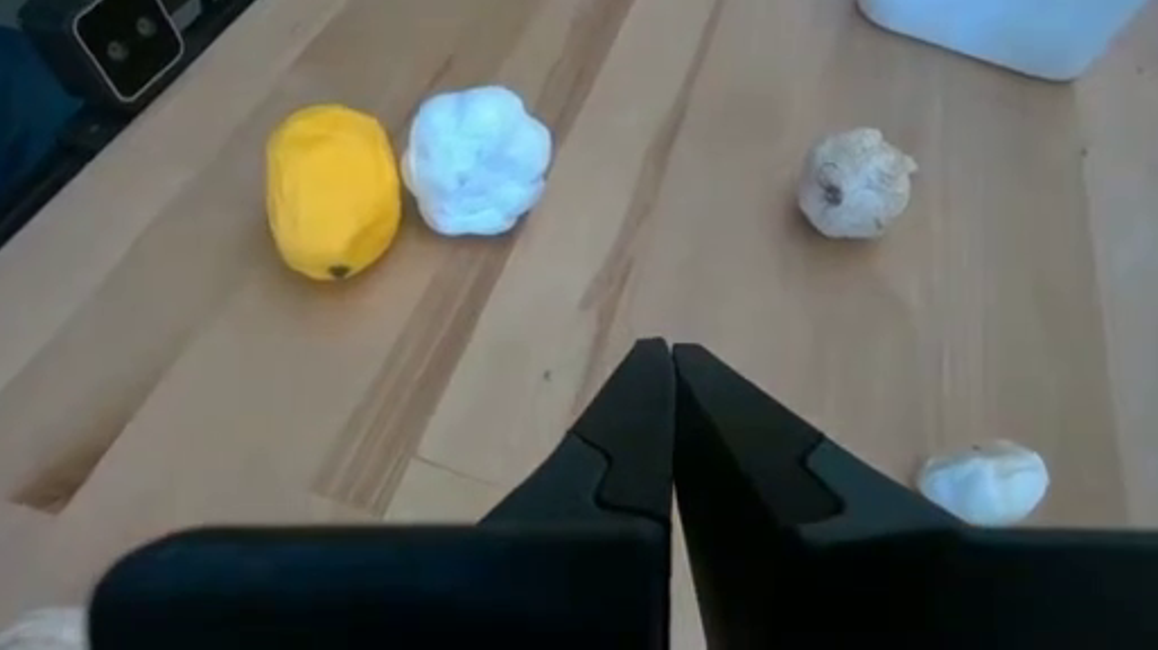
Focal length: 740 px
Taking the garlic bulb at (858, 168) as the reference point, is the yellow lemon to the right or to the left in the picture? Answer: left
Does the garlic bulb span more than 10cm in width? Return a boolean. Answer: False
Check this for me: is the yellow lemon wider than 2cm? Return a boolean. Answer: True
